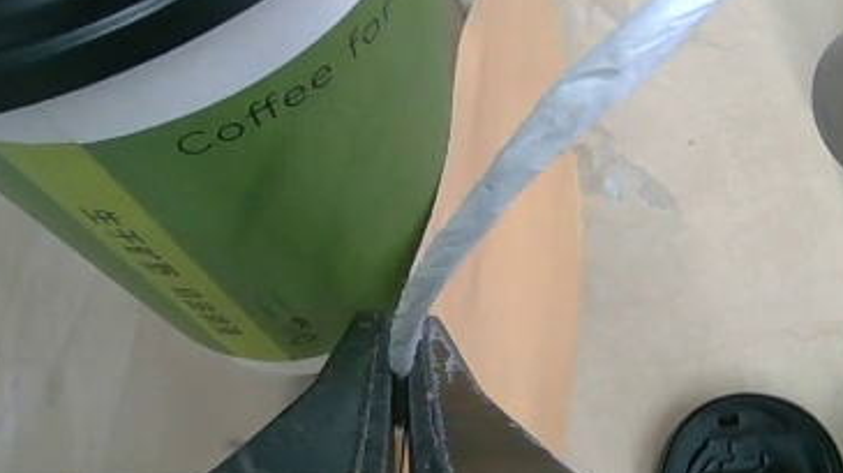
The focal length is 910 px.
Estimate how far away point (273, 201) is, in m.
0.11
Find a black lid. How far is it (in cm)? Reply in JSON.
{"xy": [749, 451], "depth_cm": 44.1}
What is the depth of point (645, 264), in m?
0.47
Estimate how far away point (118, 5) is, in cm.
7.6
